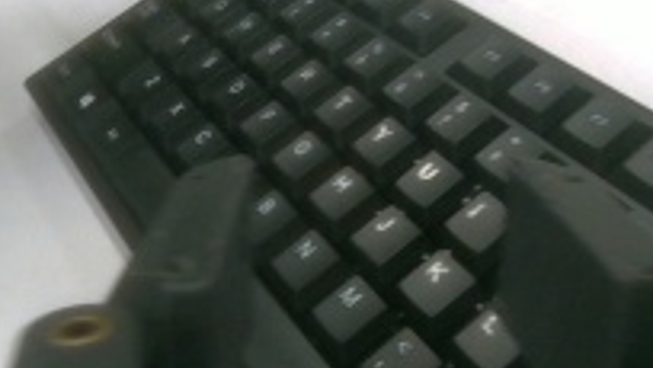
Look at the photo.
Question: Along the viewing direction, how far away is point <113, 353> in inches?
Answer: 2.6in

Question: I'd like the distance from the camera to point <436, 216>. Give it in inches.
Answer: 6.9in

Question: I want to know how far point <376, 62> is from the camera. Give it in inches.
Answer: 8.3in

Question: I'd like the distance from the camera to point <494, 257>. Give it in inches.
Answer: 6.5in

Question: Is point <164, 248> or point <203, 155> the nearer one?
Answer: point <164, 248>

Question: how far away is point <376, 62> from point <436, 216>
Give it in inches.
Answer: 2.3in

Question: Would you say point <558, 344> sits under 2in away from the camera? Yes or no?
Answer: no

